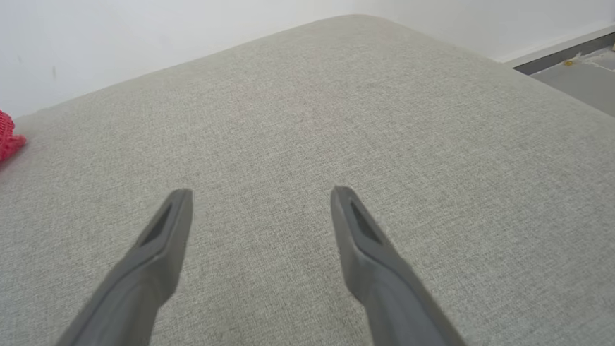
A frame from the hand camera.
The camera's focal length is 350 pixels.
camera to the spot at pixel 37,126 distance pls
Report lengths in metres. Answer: Roughly 0.33 m
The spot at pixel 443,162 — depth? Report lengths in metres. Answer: Roughly 0.22 m
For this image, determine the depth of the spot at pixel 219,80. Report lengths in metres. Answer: Roughly 0.35 m
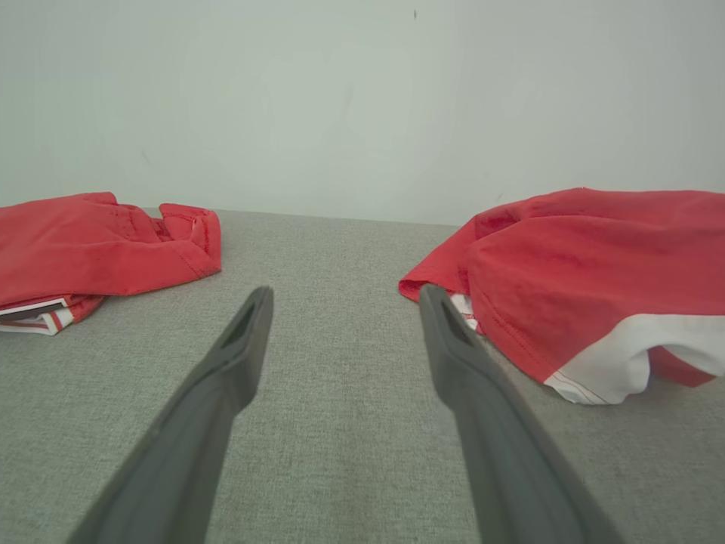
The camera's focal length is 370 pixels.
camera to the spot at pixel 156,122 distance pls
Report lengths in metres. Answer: Roughly 0.57 m
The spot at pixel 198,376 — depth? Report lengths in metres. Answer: Roughly 0.07 m
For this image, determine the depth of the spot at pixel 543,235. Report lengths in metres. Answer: Roughly 0.28 m
